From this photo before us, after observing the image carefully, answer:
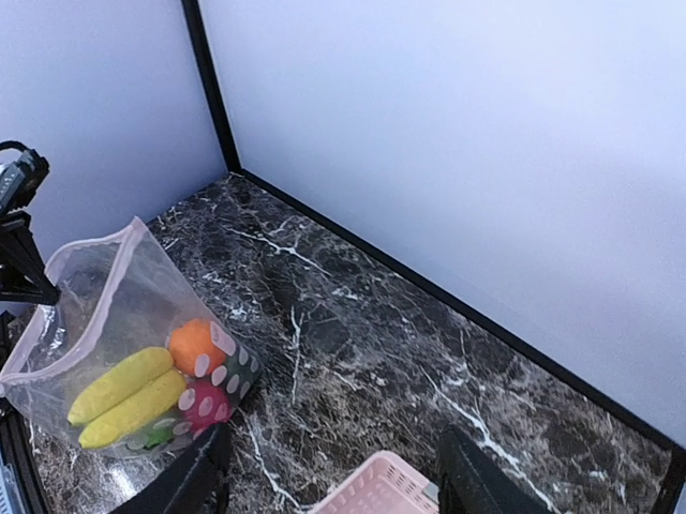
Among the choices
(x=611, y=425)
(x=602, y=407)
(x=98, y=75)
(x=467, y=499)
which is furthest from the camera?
(x=98, y=75)

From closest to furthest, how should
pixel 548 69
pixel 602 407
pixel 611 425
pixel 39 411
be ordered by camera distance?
1. pixel 39 411
2. pixel 548 69
3. pixel 611 425
4. pixel 602 407

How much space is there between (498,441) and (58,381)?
1.625 feet

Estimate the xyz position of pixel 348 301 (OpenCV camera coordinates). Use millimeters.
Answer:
(26, 71, 592)

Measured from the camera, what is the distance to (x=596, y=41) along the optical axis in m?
0.234

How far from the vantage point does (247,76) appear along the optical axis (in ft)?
2.253

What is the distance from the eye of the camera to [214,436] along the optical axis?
85mm

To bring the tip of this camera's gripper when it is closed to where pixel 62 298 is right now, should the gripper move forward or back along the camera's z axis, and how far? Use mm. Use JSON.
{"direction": "forward", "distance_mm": 179}

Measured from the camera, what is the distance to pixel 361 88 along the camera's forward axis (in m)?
0.495

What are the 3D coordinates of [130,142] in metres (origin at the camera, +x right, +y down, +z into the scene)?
(-0.465, -0.264, 0.729)

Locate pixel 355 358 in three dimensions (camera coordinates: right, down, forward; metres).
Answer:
(0.033, 0.146, 0.521)

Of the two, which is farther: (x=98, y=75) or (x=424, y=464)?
(x=98, y=75)

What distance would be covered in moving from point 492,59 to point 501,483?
39.6 cm

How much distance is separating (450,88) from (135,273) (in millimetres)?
386

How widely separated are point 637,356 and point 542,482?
0.207 m

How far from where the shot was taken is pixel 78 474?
0.396m

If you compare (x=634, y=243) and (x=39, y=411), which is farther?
(x=634, y=243)

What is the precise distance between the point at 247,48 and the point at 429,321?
60.6 centimetres

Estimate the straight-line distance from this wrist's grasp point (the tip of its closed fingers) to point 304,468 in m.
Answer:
0.386

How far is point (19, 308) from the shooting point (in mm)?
642

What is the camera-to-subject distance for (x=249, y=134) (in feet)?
2.691

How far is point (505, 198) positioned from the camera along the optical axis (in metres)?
0.420

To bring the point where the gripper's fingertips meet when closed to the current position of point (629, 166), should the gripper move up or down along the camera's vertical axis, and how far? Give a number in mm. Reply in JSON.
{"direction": "up", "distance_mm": 142}

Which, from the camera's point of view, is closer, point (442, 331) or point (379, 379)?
point (379, 379)

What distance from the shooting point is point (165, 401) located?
336 millimetres

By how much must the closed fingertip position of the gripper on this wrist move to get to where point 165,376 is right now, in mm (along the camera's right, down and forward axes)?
(-172, 70, 244)

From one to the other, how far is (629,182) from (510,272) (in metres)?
0.222
